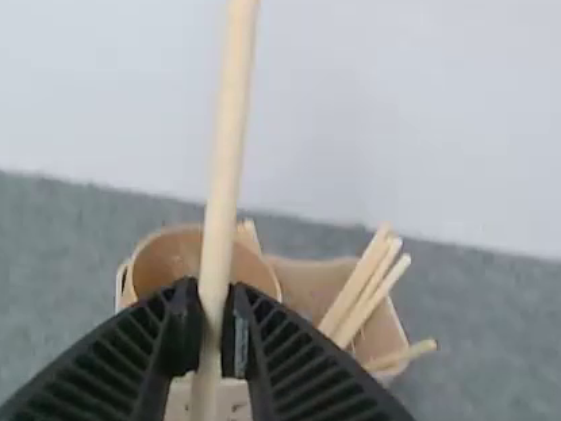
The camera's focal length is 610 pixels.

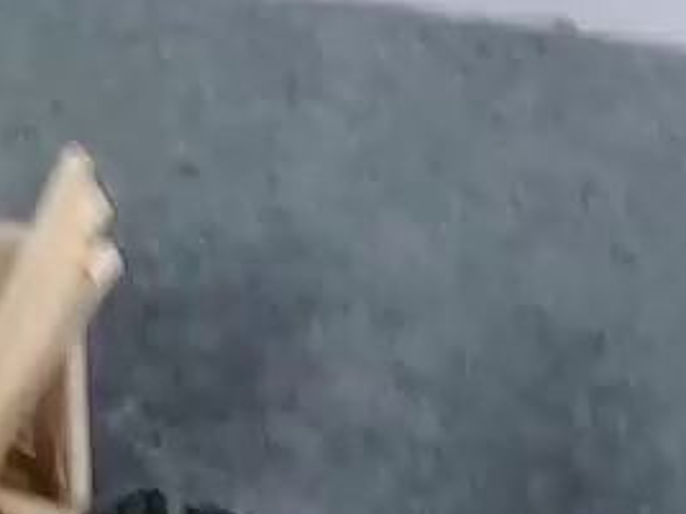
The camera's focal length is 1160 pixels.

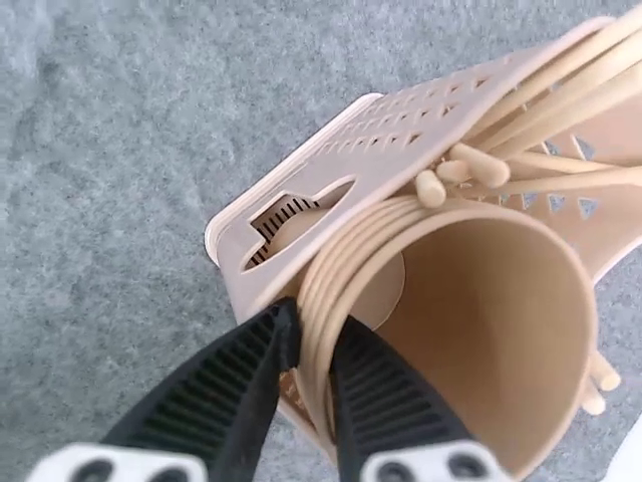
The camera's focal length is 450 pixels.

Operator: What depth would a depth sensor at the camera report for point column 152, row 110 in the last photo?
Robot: That's 0.206 m.
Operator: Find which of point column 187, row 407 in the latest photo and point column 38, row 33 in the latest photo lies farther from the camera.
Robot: Looks like point column 38, row 33 in the latest photo.
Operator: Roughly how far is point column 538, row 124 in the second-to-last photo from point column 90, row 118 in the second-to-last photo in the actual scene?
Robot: Close to 0.178 m.
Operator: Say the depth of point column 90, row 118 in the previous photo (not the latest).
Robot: 0.446 m from the camera.
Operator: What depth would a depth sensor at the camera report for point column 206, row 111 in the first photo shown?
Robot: I'd say 0.577 m.
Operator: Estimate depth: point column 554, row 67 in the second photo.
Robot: I'd say 0.498 m.
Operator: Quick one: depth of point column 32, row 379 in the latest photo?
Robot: About 0.229 m.
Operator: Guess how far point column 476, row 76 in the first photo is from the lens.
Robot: Roughly 0.549 m from the viewpoint.
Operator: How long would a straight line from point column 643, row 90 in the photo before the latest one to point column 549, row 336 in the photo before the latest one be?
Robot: Roughly 0.127 m.
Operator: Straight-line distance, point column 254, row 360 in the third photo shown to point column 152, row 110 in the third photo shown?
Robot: 0.145 m
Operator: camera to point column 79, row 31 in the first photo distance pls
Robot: 0.526 m, roughly.
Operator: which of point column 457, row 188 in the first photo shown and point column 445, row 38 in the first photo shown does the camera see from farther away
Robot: Point column 457, row 188 in the first photo shown.
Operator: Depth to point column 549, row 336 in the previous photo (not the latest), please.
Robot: 0.434 m from the camera.
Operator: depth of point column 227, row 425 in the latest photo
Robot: It's 0.088 m away.
